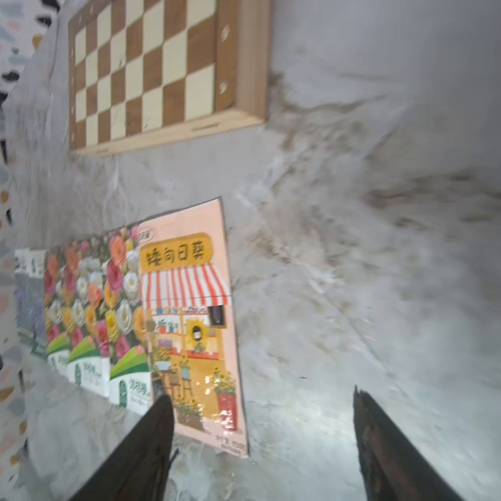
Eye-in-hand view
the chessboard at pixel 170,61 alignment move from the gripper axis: 62 mm to the left and 108 mm up.
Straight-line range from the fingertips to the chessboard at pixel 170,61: 196 mm.
